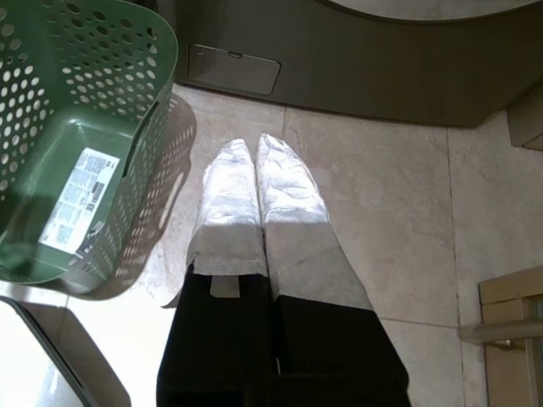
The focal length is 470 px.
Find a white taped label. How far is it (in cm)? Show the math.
Position in the image: (78, 202)
Edges: (56, 248), (102, 153)
Size in pixels = sqrt((102 - 56)^2 + (248 - 153)^2) = 106 px
True size: about 19.1 cm
Distance = focal length * true size / size in pixels = 470 * 19.1 / 106 = 84.7 cm
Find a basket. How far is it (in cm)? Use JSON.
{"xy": [5, 172], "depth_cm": 77.6}
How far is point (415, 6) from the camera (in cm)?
61.6
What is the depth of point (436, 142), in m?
0.93
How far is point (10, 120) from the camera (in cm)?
75.3
